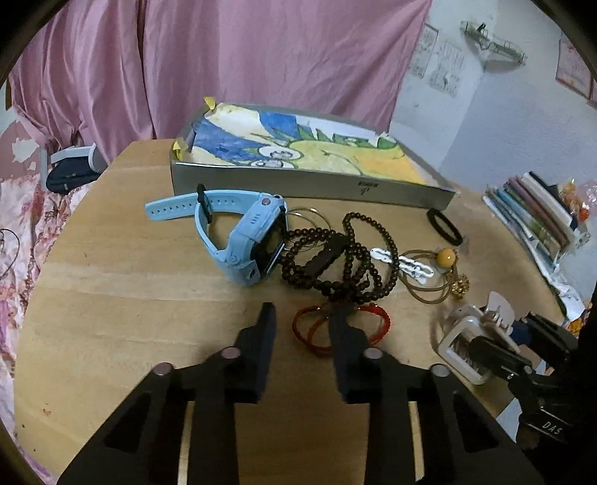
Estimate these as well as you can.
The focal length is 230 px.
Q: Give a pixel on the tray, and its distance along the optical axis in m.
A: (299, 187), 0.204 m
Q: Where in the image do you see a yellow bead, and how far from the camera (in m)?
A: (446, 256), 0.177 m
Q: For point (352, 155) and point (241, 420), whose distance to the camera is larger?
A: point (352, 155)
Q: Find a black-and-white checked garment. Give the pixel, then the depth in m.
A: I don't see any black-and-white checked garment in this image.
Q: How far is point (376, 236) from where the picture was taken in m?
A: roughly 0.206 m
